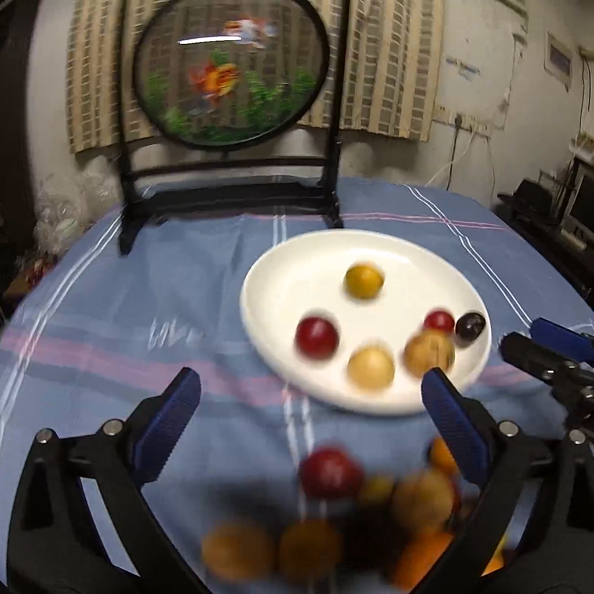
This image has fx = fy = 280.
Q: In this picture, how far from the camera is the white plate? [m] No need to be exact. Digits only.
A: 0.32
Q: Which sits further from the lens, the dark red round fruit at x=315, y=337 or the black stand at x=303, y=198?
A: black stand
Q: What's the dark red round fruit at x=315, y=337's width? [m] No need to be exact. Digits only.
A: 0.04
